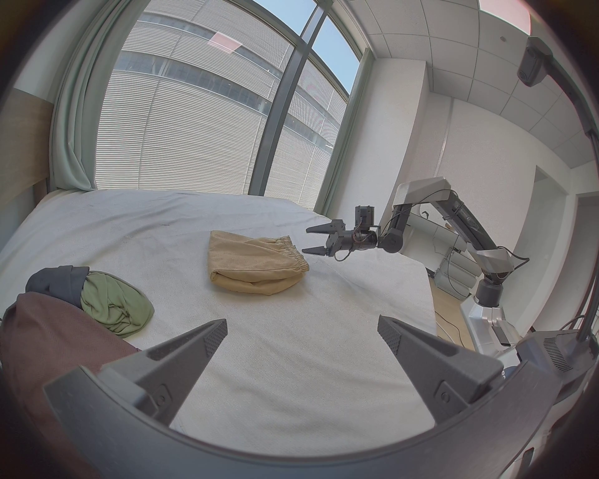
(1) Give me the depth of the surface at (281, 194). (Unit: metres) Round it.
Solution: 1.76 metres
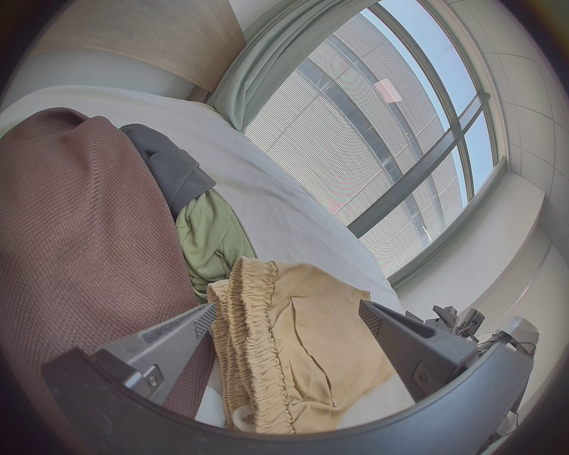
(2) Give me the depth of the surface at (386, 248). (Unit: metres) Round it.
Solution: 1.54 metres
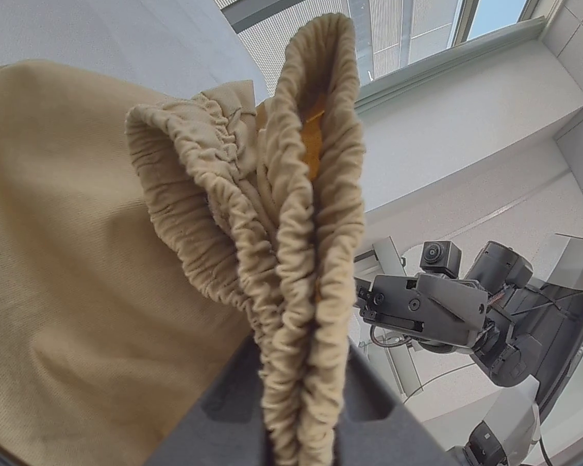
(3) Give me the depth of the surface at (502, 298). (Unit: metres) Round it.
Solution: 0.23 metres
